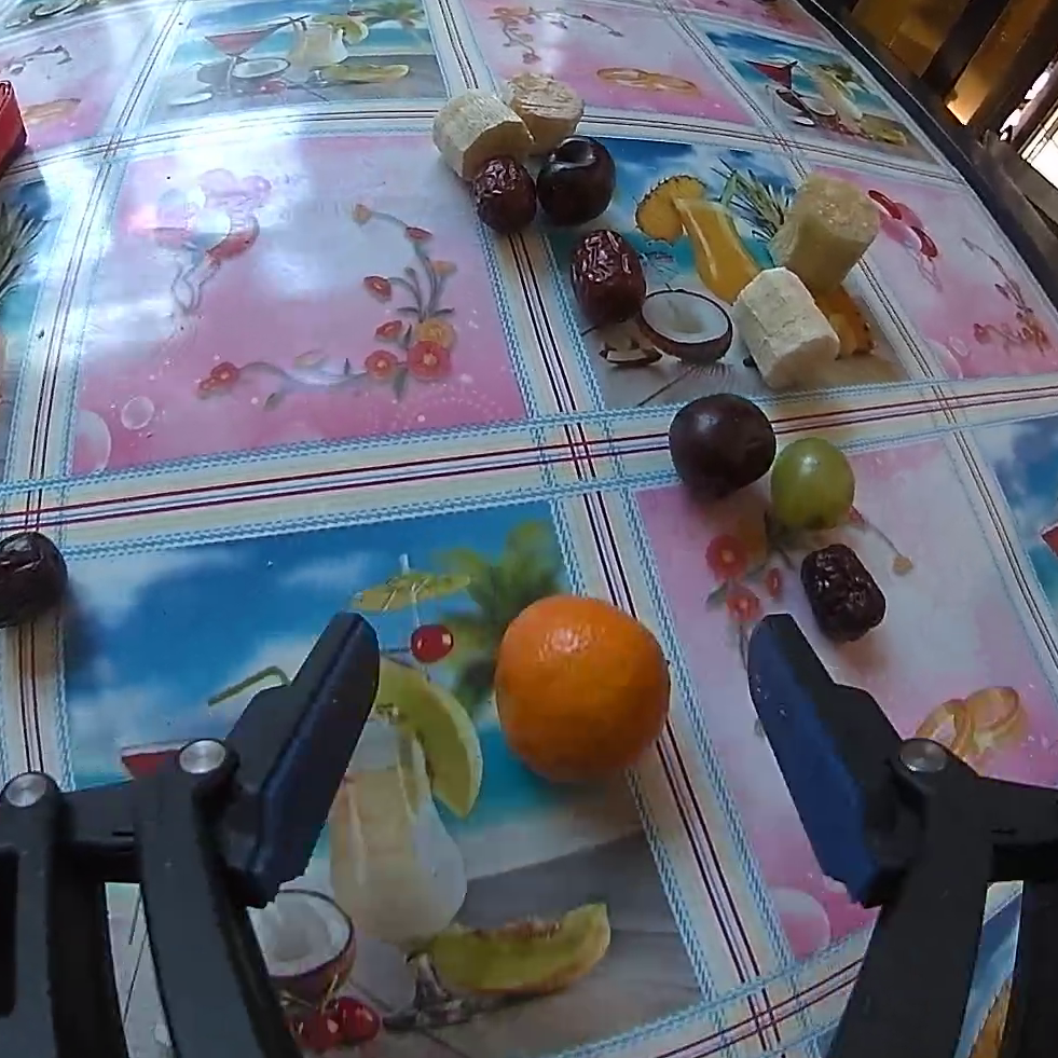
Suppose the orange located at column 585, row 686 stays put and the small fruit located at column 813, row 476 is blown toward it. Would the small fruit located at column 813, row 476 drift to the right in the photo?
No
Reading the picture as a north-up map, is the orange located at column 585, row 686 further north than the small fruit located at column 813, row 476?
No
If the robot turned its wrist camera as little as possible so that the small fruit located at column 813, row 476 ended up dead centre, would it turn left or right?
Right
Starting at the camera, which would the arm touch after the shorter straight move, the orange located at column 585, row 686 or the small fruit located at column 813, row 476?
The orange
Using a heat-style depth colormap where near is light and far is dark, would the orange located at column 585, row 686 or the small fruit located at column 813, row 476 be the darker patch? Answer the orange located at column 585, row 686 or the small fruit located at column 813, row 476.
The small fruit
